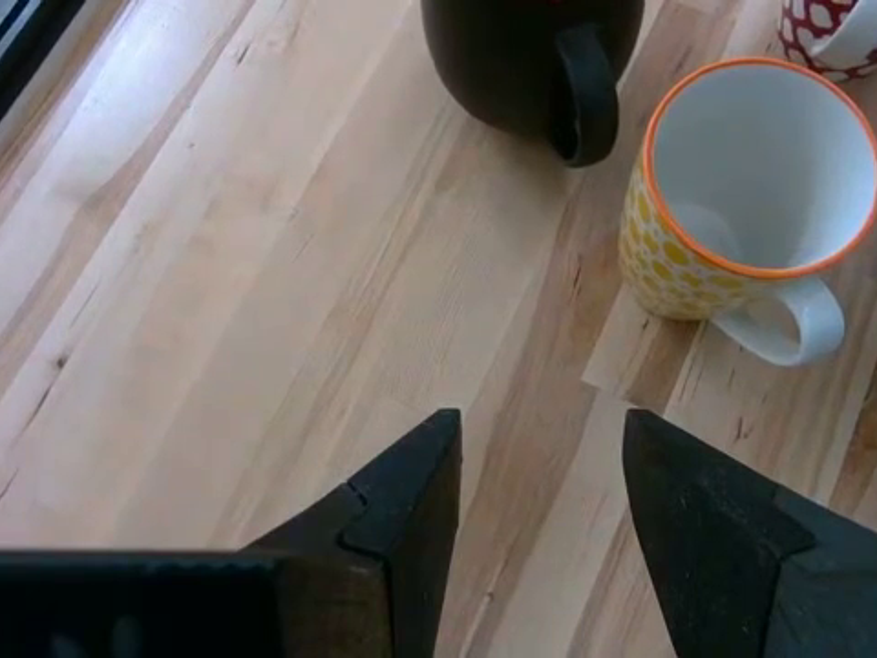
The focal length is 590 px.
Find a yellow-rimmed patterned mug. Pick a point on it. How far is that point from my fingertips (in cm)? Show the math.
Where the fingertips would meet: pixel (552, 438), depth ≈ 11.0 cm
Yellow-rimmed patterned mug: pixel (755, 191), depth ≈ 27.2 cm
Ahead = object depth - fingertip depth = 27.2 - 11.0 = 16.2 cm
Right of the fingertips ≈ 10.9 cm
Down from the fingertips ≈ -8.5 cm
Straight-line distance = √(ahead² + right² + down²) = √(16.2² + 10.9² + (-8.5)²) = 21.3 cm
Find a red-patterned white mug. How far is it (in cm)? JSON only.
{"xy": [845, 35], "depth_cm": 25.9}
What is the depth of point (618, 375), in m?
0.299
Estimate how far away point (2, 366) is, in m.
0.306
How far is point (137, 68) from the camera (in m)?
0.343
